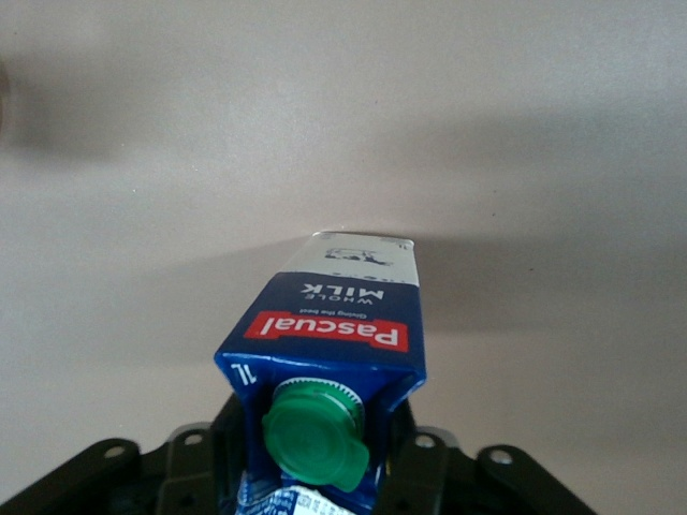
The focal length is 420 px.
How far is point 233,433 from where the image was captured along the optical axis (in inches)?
4.99

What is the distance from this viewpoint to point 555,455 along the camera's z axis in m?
0.353

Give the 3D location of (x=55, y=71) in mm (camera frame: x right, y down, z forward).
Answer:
(-210, -137, 296)

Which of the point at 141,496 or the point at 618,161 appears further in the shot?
the point at 618,161

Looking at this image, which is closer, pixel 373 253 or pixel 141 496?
pixel 141 496

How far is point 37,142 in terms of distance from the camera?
1.026ft

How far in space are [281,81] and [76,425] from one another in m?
0.365

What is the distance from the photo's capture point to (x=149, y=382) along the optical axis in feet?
1.209

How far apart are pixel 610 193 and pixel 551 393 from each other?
163 millimetres

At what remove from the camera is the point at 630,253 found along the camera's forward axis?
0.298 metres

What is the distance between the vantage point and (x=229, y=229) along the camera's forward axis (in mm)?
320

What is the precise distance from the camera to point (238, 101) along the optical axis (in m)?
0.291

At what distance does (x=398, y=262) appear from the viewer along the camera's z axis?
0.229 m

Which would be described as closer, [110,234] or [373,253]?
[373,253]

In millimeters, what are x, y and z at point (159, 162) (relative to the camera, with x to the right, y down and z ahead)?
(-140, -74, 309)

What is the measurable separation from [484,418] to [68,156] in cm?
39.3

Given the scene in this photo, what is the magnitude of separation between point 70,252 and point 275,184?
0.602ft

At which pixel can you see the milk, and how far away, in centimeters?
(341, 323), 14.8 centimeters
